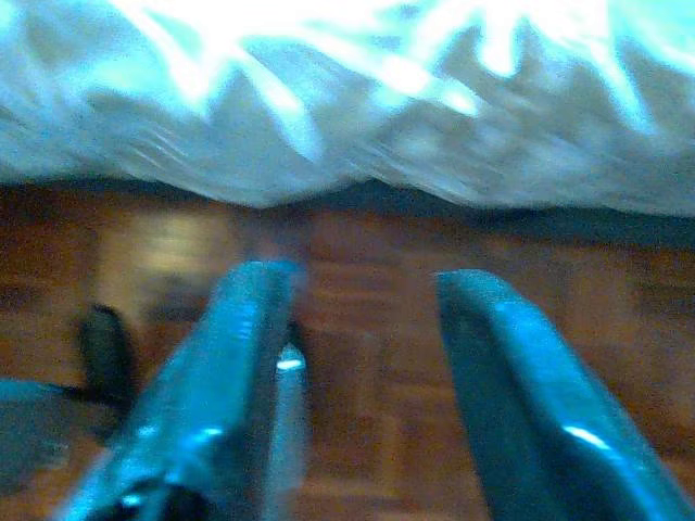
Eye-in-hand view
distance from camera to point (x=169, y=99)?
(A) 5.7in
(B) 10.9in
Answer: B
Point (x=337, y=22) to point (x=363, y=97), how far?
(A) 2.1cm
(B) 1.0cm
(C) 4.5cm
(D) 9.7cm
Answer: C
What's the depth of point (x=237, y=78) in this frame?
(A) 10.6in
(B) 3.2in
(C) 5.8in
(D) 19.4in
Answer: A
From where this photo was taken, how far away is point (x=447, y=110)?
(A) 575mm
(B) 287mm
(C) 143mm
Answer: B
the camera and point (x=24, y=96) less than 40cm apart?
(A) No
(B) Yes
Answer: B
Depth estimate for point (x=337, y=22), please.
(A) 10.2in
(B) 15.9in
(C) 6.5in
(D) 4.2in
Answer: A
